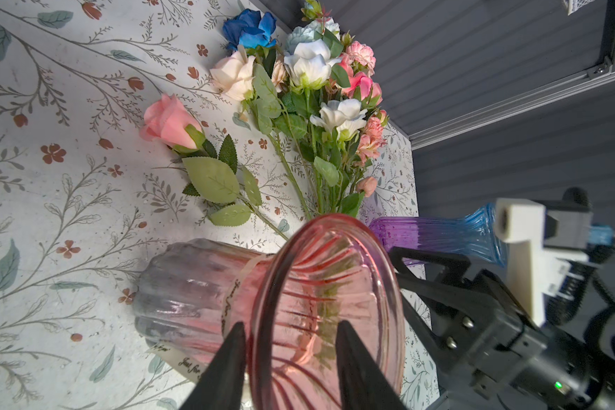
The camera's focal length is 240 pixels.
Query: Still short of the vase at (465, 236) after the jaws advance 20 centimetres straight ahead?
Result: yes
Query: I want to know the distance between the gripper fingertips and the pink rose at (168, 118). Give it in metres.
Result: around 0.22 metres
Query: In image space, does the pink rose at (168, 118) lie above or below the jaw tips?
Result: above
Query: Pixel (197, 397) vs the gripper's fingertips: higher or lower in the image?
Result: lower
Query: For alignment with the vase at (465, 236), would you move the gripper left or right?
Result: right
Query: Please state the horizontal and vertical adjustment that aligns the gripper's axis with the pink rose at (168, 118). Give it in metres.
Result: 0.12 metres to the left / 0.05 metres up
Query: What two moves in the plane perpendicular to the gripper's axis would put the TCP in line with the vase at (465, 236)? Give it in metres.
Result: 0.29 metres to the right / 0.14 metres down
